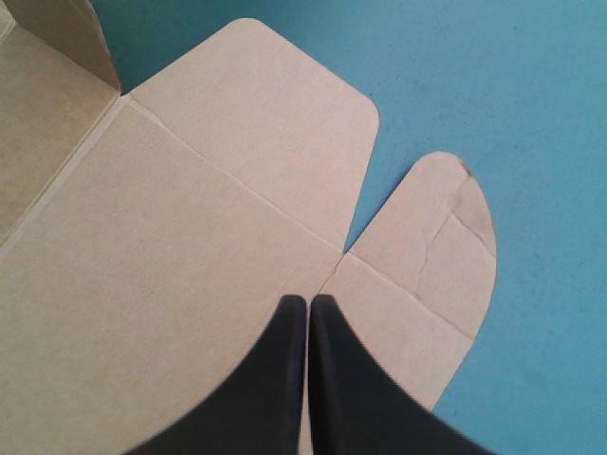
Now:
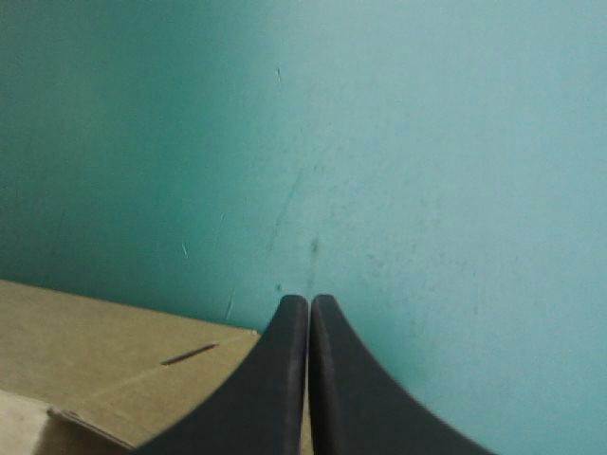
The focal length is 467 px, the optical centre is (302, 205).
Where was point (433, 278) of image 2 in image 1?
[589, 305]
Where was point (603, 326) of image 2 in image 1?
out of view
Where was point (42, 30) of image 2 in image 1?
out of view
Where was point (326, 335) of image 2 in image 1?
on the gripper
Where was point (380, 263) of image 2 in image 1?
[545, 271]
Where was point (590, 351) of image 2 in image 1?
out of view
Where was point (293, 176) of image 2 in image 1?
[490, 151]
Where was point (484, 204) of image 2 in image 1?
out of view
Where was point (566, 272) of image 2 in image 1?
out of view
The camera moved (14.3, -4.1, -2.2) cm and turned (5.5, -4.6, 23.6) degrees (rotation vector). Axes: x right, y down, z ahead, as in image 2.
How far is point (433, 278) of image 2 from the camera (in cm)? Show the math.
In image 1: (589, 305)
Lens distortion: small
With the camera's turn undone = (589, 305) rotated by (-5.5, 4.6, -23.6) degrees = (674, 217)
Parallax in x = 674 − 433 = 241 px
Pixels from centre = 674 − 302 = 372 px
Depth = (focal length × move right − pixels from centre × move ahead) ÷ parallax = (467 × 14.3 − 372 × (-2.2)) ÷ 241 = (6678.1 − (-818.4)) ÷ 241 = 7496.5 ÷ 241 = 31.1 cm
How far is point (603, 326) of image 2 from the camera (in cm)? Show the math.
In image 1: out of view, so can't triangulate
Depth ≈ 29.6 cm
